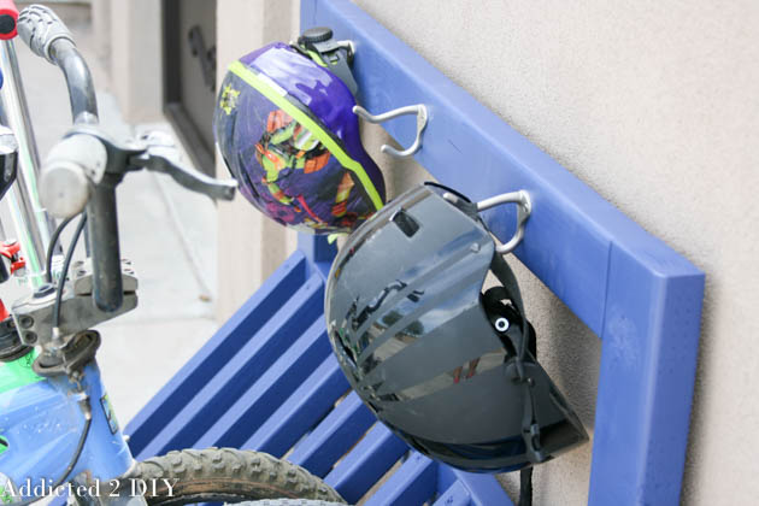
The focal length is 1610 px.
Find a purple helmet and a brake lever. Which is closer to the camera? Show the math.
Purple helmet: at (295, 140), depth ≈ 168.9 cm
Brake lever: at (181, 172), depth ≈ 128.1 cm
Comparison: 128.1 < 168.9
Answer: brake lever
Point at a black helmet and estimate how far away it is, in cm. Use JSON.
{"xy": [443, 339], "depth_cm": 134.4}
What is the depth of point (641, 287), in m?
1.239
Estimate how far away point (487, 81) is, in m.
1.612
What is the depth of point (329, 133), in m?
1.713
